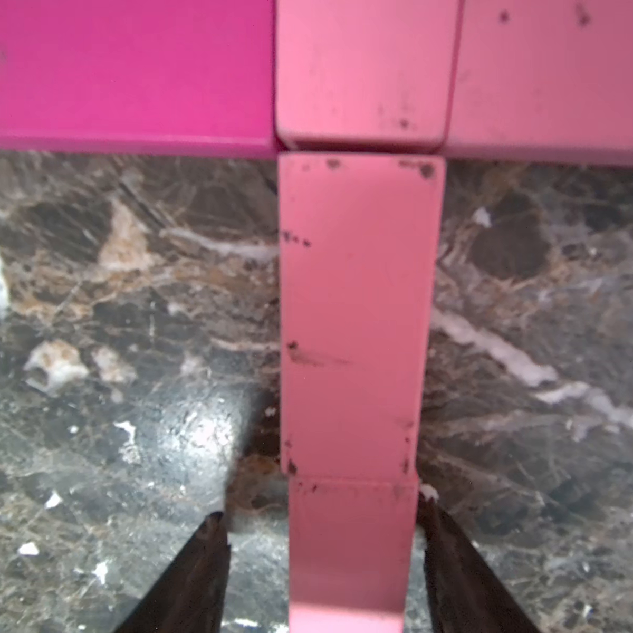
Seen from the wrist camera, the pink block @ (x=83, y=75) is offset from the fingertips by 4.1 cm to the left.
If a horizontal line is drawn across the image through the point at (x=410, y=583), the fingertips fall above it.
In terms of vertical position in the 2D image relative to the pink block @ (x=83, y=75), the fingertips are further down.
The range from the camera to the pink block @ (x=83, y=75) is 6.0 cm.
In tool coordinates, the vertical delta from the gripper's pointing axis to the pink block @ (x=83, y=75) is 9.6 cm up.
